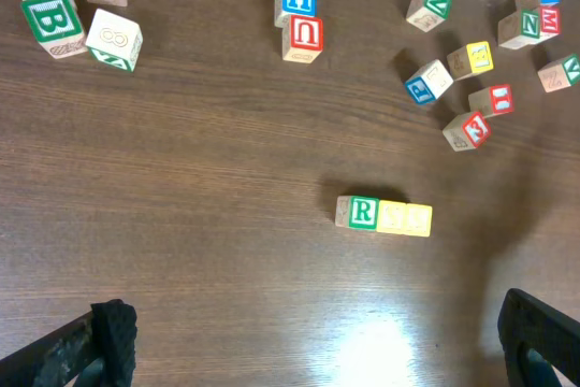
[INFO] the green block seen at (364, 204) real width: 2.6 centimetres.
